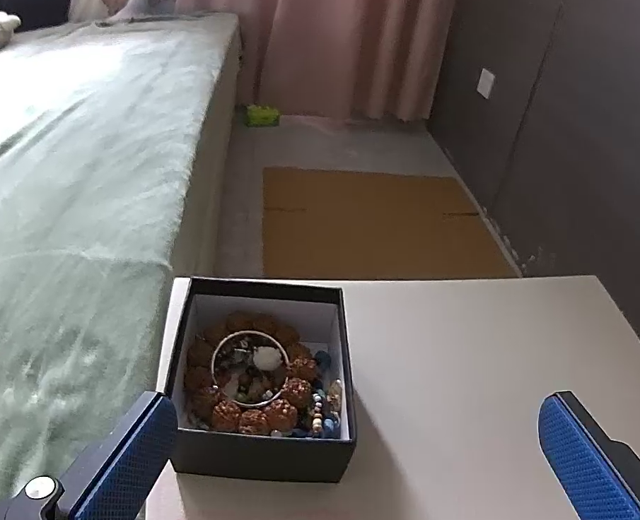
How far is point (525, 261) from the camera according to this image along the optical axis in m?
1.072

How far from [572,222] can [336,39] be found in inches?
40.27

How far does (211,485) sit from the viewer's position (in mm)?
223

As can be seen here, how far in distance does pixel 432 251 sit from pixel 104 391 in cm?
97.2

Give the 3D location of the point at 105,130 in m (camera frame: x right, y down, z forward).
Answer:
(-0.319, -0.190, 0.568)

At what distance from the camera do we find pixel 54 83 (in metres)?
0.735

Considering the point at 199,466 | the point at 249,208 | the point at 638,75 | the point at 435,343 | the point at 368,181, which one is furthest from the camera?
the point at 368,181

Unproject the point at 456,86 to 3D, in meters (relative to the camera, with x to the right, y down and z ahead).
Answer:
(0.493, -0.644, 1.460)

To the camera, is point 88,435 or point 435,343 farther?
point 435,343

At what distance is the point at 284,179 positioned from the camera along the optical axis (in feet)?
4.342

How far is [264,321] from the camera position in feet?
0.933

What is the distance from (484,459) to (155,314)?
26.6 centimetres

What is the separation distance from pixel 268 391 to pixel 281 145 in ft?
4.400

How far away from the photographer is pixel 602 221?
0.778 meters

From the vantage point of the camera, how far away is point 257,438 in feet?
0.641

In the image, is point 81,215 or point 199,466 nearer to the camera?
point 199,466

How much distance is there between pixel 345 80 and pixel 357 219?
64.1 centimetres

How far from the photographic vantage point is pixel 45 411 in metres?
0.238

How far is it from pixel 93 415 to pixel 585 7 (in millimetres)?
1150

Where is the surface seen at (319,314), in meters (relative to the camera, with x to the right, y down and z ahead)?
(-0.001, 0.037, 0.294)

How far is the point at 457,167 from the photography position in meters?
1.469

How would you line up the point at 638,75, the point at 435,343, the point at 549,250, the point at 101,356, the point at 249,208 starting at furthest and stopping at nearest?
the point at 249,208 → the point at 549,250 → the point at 638,75 → the point at 435,343 → the point at 101,356

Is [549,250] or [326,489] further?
[549,250]
